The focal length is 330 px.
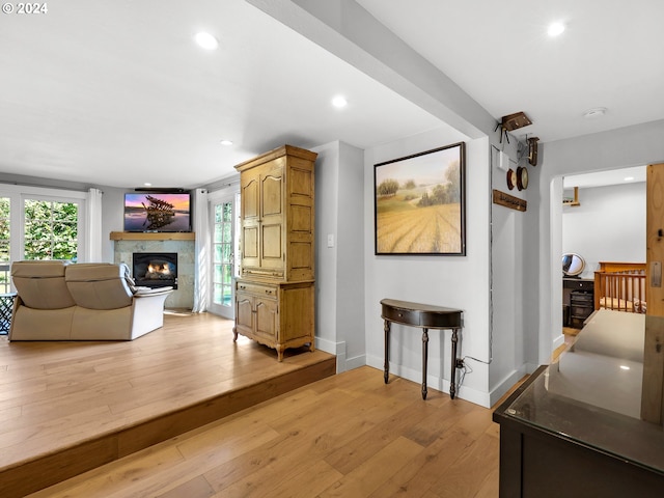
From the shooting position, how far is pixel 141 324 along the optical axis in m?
4.18

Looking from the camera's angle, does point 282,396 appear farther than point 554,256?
No

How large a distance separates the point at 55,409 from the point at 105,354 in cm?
129

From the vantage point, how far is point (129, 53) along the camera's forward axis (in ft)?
6.17

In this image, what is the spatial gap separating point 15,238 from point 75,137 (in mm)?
2942

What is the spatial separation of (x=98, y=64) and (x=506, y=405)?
2670mm

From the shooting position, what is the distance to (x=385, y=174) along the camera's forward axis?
11.0 ft

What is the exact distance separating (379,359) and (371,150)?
2209 millimetres

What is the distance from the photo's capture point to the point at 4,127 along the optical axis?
3.06 metres

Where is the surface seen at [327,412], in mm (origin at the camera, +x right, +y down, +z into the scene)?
(-36, 1273, 2574)

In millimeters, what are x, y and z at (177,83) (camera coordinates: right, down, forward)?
(-1037, -1114, 2225)

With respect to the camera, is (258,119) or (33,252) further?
(33,252)

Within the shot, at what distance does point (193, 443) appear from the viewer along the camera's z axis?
2.17 metres

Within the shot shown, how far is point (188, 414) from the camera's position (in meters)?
2.32

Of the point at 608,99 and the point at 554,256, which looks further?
the point at 554,256

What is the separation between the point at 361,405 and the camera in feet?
8.82

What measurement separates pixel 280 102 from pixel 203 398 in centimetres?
227

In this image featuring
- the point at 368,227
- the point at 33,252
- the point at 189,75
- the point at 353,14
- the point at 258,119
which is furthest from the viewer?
the point at 33,252

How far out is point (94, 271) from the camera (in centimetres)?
379

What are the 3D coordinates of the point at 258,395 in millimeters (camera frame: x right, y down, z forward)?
(-604, 1211, 2727)

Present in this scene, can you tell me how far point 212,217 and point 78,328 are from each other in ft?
8.58

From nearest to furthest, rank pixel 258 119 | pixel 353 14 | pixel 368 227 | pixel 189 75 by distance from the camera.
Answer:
pixel 353 14 < pixel 189 75 < pixel 258 119 < pixel 368 227

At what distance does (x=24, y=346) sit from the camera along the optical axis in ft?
12.2
